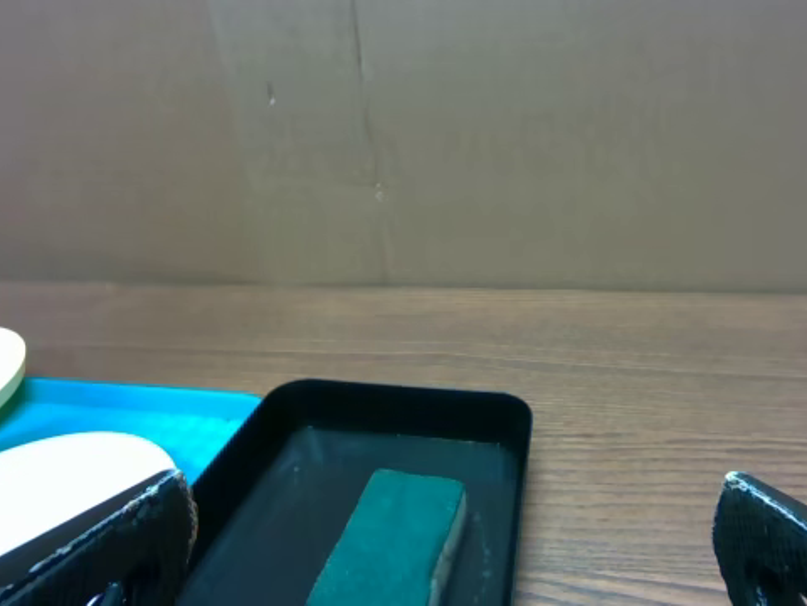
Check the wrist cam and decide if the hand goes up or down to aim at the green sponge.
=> down
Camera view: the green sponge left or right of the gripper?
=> left
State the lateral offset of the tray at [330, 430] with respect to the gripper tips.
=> left by 3.6 inches
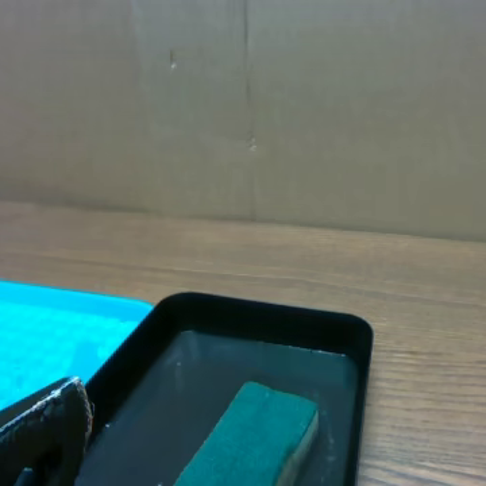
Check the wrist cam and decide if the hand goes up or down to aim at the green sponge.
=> down
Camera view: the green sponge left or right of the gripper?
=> left
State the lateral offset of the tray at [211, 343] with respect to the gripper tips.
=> left by 3.0 inches
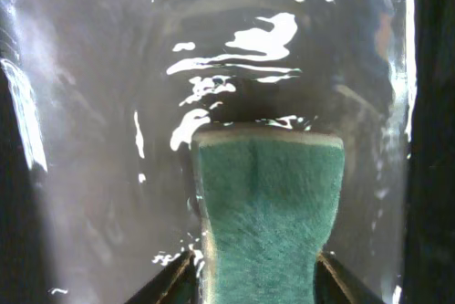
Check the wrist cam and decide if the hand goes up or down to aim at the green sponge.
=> up
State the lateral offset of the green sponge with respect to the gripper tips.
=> right by 0.2 inches
